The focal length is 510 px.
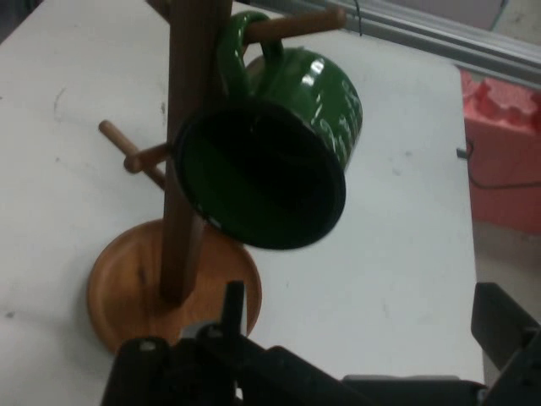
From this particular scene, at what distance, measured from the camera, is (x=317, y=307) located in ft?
1.60

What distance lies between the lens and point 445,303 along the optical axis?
517mm

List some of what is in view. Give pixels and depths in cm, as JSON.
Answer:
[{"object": "green mug", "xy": [270, 161], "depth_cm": 32.5}]

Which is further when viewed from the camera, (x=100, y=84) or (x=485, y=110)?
(x=485, y=110)

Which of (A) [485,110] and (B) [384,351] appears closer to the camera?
(B) [384,351]

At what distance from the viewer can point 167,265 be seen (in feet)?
1.34

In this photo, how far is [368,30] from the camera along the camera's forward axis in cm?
102.8

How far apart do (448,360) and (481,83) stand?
3.248 feet

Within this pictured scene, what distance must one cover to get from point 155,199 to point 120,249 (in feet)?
0.27

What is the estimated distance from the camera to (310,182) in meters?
0.31

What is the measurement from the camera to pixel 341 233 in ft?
1.81

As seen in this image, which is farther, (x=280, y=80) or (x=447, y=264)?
(x=447, y=264)

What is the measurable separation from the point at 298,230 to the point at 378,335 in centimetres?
24.8

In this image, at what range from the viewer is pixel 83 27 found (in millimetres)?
701

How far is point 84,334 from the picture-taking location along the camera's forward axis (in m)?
0.43

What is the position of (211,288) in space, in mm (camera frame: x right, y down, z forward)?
(-54, 78, 466)

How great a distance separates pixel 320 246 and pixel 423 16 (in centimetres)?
69.9

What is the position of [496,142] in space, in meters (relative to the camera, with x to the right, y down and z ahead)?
(0.551, -0.147, 1.261)
